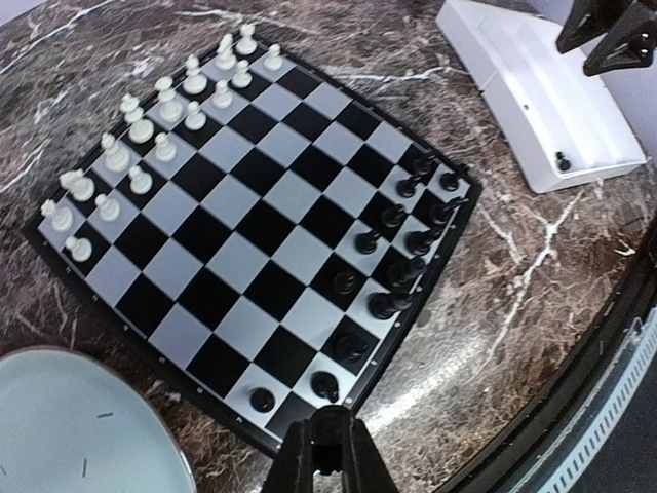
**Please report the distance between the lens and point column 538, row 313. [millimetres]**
286 millimetres.

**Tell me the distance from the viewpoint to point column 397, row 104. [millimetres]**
325 millimetres.

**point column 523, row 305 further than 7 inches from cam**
Yes.

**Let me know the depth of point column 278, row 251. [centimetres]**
24.1 centimetres.

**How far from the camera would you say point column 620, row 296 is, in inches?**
12.5 inches.

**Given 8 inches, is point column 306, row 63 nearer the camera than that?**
No.

